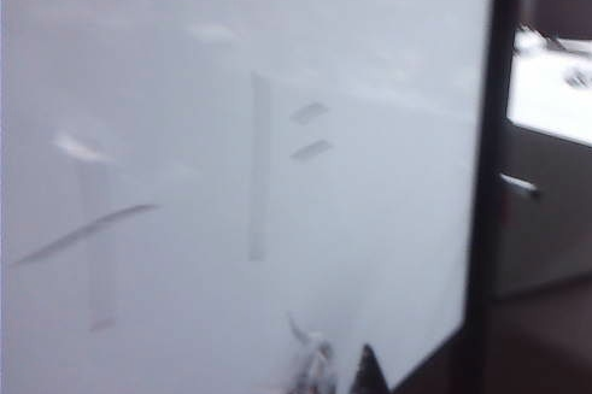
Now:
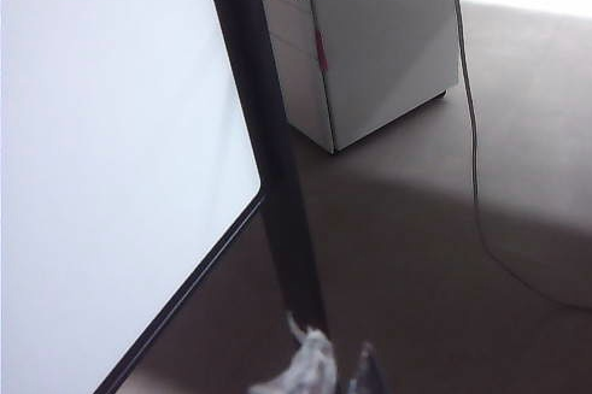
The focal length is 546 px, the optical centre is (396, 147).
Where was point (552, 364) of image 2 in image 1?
out of view
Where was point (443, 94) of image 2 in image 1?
out of view
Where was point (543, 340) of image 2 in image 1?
out of view
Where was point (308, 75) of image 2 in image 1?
hidden
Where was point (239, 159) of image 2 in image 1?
[455, 298]
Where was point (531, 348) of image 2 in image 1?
out of view
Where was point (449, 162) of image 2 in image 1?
out of view
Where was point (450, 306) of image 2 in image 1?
out of view
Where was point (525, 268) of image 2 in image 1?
out of view
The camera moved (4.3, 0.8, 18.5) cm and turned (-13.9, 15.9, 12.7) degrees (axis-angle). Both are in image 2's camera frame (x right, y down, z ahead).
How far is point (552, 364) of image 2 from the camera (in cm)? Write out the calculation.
Match in image 1: out of view, so can't triangulate
Estimated depth: about 108.2 cm
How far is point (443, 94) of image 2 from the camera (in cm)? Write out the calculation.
Match in image 1: out of view, so can't triangulate
Estimated depth: about 188.9 cm
